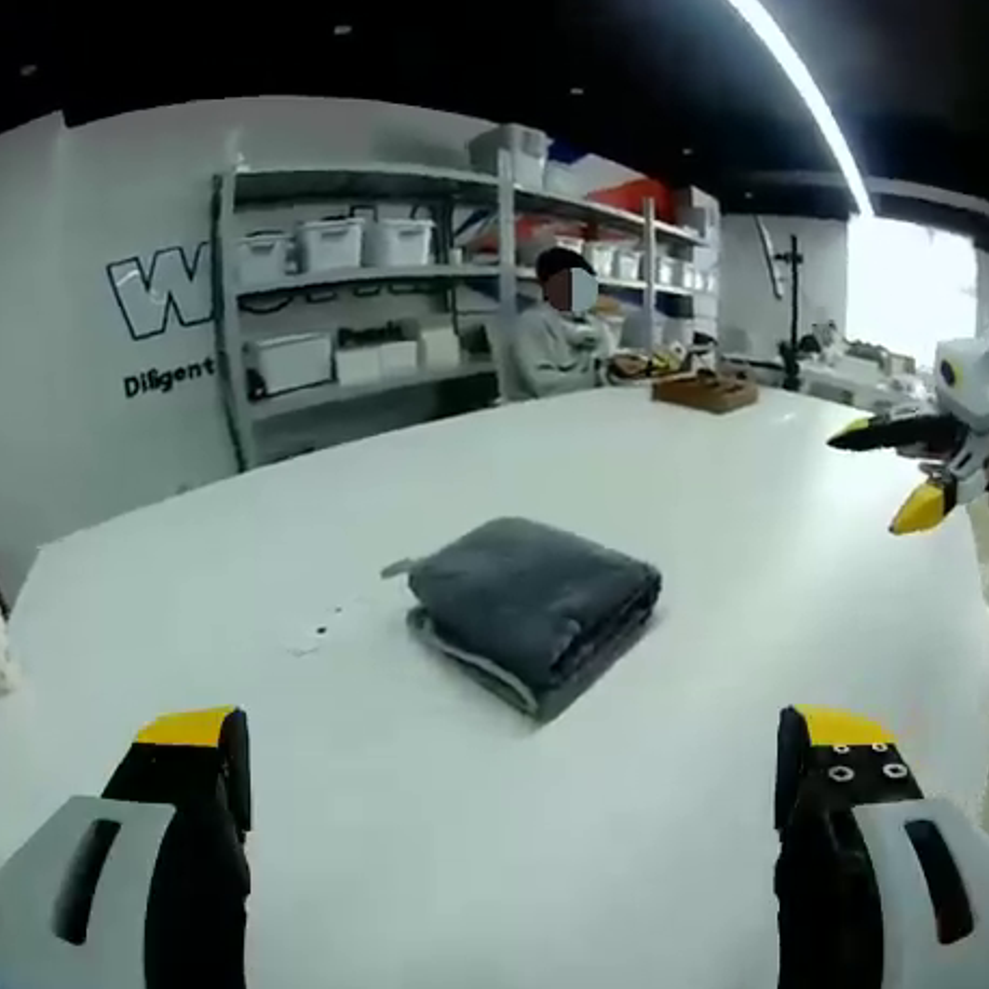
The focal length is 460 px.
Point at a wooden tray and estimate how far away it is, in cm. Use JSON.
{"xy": [705, 389], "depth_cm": 123.1}
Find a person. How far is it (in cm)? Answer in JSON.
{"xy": [556, 331], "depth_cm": 165.0}
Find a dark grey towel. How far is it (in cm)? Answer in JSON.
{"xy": [534, 607], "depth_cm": 35.0}
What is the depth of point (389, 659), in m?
0.377
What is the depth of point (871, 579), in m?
0.437
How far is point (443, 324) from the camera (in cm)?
260.5
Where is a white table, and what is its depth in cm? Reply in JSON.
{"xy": [458, 838], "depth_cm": 22.8}
